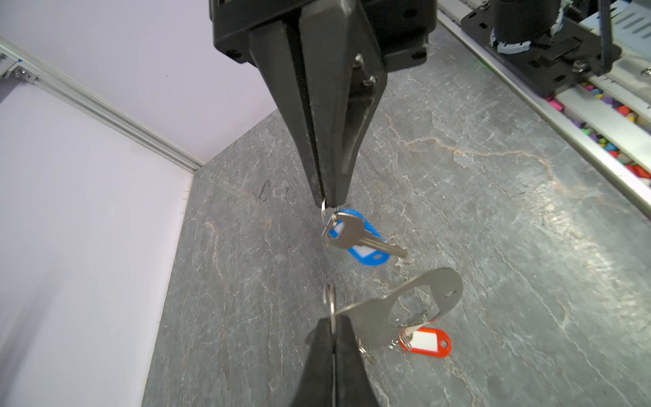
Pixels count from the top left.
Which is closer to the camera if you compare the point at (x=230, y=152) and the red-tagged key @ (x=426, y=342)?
red-tagged key @ (x=426, y=342)
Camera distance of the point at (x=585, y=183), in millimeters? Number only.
208
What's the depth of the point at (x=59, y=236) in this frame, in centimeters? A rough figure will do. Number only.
43
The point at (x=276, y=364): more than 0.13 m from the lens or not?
Yes
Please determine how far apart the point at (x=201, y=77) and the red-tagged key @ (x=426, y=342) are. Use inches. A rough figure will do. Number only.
26
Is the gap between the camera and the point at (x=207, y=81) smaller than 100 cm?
Yes
